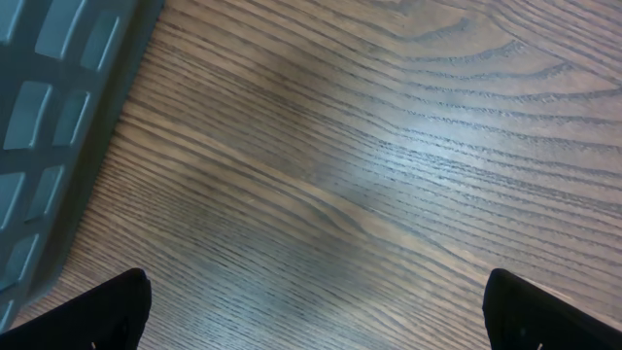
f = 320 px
Tell me the distance from the viewpoint to the spot at pixel (312, 157). Give it in centimetres. Answer: 18.6
Tell me the distance from the viewpoint to the spot at pixel (281, 217). Give it in centimetres. Answer: 19.0
Tell me the distance from the viewpoint to the spot at pixel (216, 307). Give it in centimetres. Answer: 19.7
Tell me the distance from the viewpoint to the spot at pixel (204, 212). Give it in centimetres. Answer: 19.2
Tell me the distance from the viewpoint to the spot at pixel (79, 247). Give it in centimetres. Answer: 19.8
Tell me the distance from the viewpoint to the spot at pixel (518, 85). Give it in centimetres. Answer: 17.6
